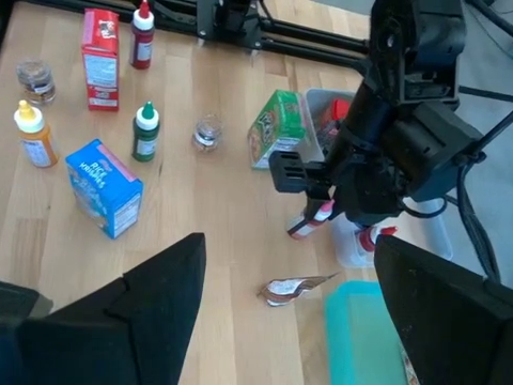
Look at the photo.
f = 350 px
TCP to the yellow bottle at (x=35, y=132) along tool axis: 29.8 centimetres
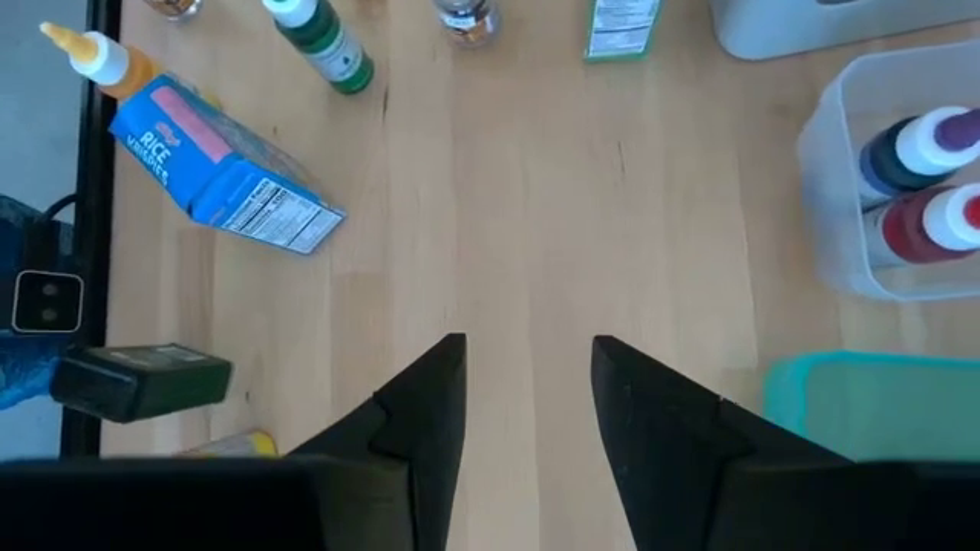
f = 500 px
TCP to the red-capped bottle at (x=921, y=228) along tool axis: 12.3 centimetres
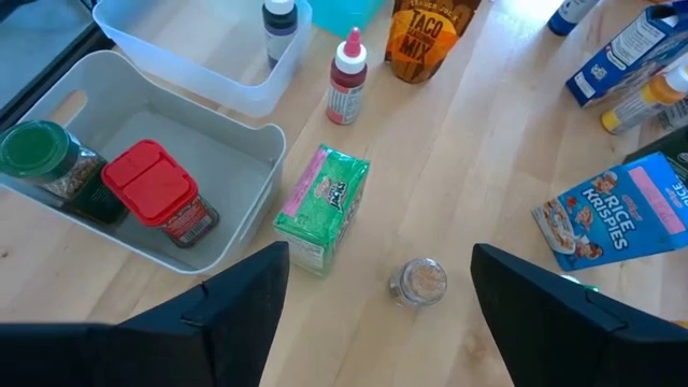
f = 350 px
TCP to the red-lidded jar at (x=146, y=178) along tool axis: 15.1 centimetres
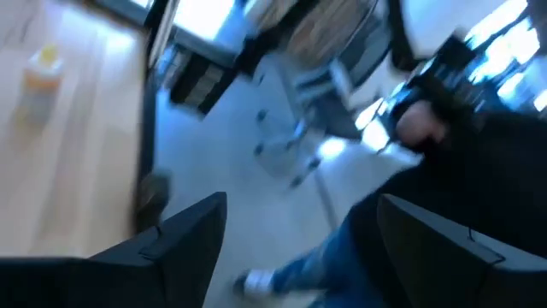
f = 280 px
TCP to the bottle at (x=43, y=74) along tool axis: 22.9 centimetres
